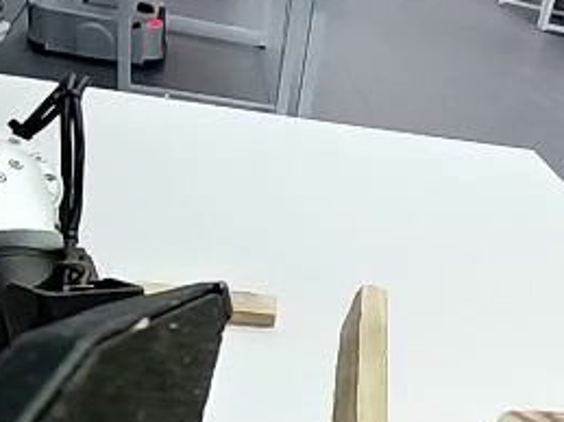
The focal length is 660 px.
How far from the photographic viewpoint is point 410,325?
1.496 feet

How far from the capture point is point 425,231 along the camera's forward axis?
578mm

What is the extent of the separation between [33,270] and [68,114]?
0.276ft

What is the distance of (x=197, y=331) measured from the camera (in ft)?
0.31

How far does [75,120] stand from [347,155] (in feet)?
1.28

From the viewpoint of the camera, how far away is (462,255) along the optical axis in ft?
1.79

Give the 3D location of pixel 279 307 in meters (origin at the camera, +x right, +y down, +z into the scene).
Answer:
(-0.001, 0.067, 0.467)

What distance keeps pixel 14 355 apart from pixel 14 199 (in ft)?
0.85

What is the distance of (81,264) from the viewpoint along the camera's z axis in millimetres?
319

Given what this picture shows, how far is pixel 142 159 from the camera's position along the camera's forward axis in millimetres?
650

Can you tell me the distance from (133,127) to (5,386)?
0.66m

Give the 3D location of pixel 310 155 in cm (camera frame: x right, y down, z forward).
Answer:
(3.1, -5.7, 69.5)

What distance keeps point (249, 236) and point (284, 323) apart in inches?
4.51

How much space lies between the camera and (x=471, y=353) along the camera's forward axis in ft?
1.41

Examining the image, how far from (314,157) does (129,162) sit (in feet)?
0.57

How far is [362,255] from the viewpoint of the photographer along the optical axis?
534 millimetres

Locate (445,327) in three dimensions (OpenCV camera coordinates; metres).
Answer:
(0.115, 0.083, 0.456)

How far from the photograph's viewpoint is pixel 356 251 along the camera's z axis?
0.54m
